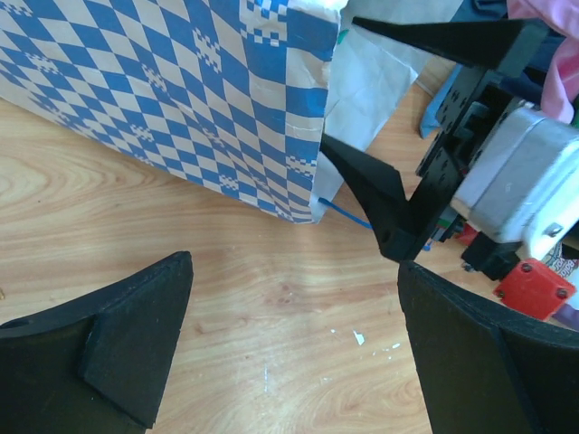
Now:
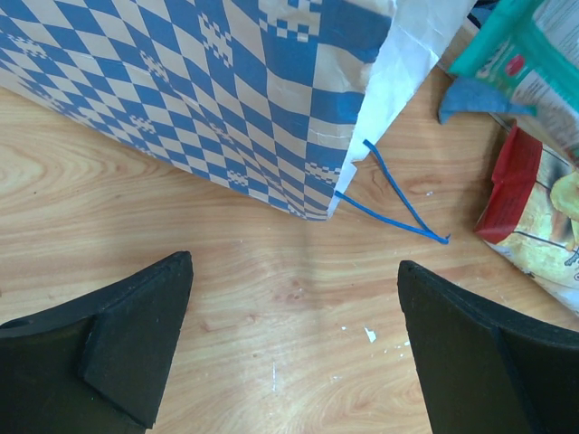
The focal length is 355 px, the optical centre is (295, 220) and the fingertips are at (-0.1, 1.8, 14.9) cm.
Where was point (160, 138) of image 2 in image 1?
[158, 146]
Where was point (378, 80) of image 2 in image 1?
[364, 96]
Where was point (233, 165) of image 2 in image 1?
[225, 170]
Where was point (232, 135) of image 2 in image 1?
[222, 137]
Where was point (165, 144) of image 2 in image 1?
[162, 151]
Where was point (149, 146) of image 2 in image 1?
[147, 154]
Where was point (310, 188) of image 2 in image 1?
[292, 183]
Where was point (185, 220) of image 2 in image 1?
[181, 227]
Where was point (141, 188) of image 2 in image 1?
[140, 197]
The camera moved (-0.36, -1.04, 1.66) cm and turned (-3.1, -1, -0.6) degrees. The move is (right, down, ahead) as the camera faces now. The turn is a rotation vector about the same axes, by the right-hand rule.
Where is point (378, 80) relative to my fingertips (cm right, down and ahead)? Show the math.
Match in image 1: (364, 96)
Lens distortion: small
With the camera's turn undone = (364, 96) rotated by (3.1, 1, 0.6) degrees = (373, 74)
Parallax in y = 74 − 80 = -6 px, too small to triangulate
Depth by eye ≈ 32.6 cm
Right of the camera = (x − centre x) × depth ÷ focal length = (378 − 295) × 32.6 ÷ 355 = 7.6 cm
Down from the camera = (y − centre y) × depth ÷ focal length = (80 − 220) × 32.6 ÷ 355 = -12.9 cm
Offset = (right, down, depth) − fingertips = (7.6, -12.9, 32.6) − (-0.1, 1.8, 14.9) = (7.7, -14.7, 17.7) cm
Between the fingers? no
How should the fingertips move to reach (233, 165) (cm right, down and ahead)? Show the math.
Match in image 1: (225, 170)
Lens distortion: small
With the camera's turn undone = (225, 170) rotated by (3.1, 1, 0.6) degrees = (231, 150)
Parallax in y = 150 − 165 = -15 px
Pixels from centre = 150 − 220 = -70 px
Depth = (focal length × move down − pixels from centre × move ahead) ÷ parallax = (355 × (-1.04) − (-70) × 1.66) ÷ (-15) = (-369.2 − (-116.2)) ÷ (-15) = -253 ÷ (-15) = 16.9 cm
Right of the camera = (x − centre x) × depth ÷ focal length = (233 − 295) × 16.9 ÷ 355 = -3.0 cm
Down from the camera = (y − centre y) × depth ÷ focal length = (165 − 220) × 16.9 ÷ 355 = -2.6 cm
Offset = (right, down, depth) − fingertips = (-3.0, -2.6, 16.9) − (-0.1, 1.8, 14.9) = (-2.9, -4.4, 2.0) cm
Between the fingers? no
